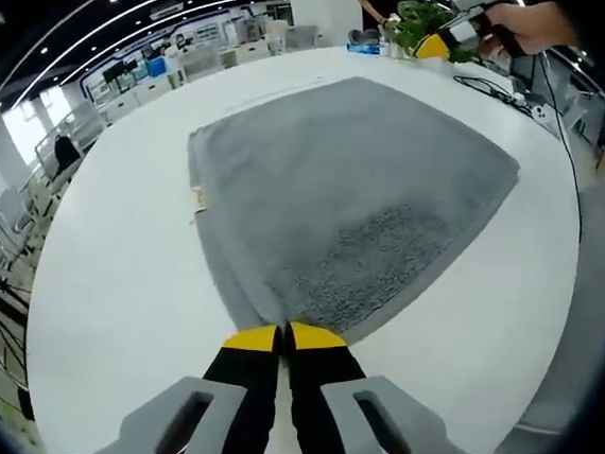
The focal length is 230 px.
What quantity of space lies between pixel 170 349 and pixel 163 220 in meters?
0.129

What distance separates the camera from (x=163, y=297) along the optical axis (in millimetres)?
141

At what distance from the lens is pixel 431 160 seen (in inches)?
8.20

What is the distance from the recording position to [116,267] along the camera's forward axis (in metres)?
0.162

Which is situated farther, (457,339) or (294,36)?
(294,36)

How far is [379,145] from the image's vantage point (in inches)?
9.13

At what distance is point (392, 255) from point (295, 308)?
0.074 metres

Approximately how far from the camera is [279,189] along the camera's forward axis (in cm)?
20.0

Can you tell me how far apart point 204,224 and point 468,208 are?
23.7 cm

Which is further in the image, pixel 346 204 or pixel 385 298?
pixel 346 204

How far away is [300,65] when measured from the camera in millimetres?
597

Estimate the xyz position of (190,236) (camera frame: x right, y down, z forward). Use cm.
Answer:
(-9.6, 0.8, 17.6)

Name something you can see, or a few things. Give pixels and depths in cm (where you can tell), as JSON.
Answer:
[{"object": "black cable", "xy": [499, 93]}, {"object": "small label", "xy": [196, 198], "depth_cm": 20.7}, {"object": "potted plant", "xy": [417, 18]}, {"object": "blue box", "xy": [362, 48], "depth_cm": 73.8}, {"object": "white table", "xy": [109, 283], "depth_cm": 15.0}, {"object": "grey towel", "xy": [353, 177], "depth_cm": 19.9}]

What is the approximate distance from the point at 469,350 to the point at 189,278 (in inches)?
7.90

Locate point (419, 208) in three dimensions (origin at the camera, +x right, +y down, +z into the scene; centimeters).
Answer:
(9.7, -1.5, 16.8)

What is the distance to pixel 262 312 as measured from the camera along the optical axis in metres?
0.128

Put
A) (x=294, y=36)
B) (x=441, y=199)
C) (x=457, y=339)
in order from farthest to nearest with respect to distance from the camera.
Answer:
1. (x=294, y=36)
2. (x=441, y=199)
3. (x=457, y=339)

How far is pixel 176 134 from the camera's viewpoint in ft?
1.103
